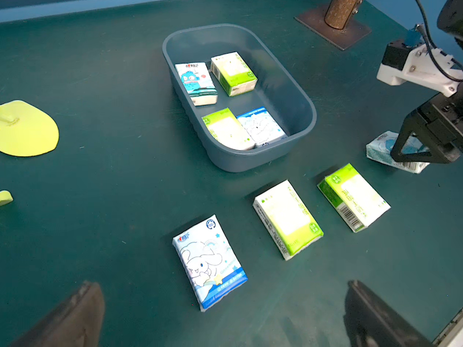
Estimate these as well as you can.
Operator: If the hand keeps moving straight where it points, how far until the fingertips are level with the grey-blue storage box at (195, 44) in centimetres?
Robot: 37.7 cm ahead.
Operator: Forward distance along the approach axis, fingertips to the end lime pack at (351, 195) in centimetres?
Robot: Roughly 18.7 cm ahead of the tips.
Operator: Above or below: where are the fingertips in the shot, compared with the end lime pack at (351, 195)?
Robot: In the shot, the fingertips are below the end lime pack at (351, 195).
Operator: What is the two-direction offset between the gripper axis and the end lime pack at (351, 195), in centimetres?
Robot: To center the end lime pack at (351, 195) on the tool axis, the gripper moves 16.1 cm right and 10.6 cm down.
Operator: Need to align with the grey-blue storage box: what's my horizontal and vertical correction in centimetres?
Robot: 4.7 cm left and 4.2 cm up to line up with the grey-blue storage box.
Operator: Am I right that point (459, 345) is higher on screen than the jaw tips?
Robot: No.
